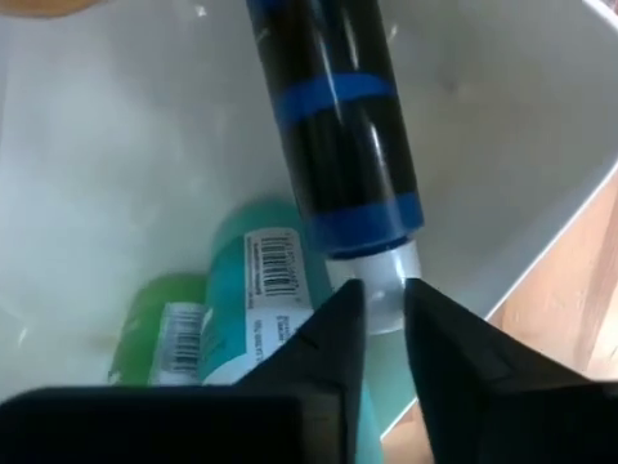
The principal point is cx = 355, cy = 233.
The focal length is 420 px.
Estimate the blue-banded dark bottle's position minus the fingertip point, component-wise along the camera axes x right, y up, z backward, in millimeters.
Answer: -18, 63, 13
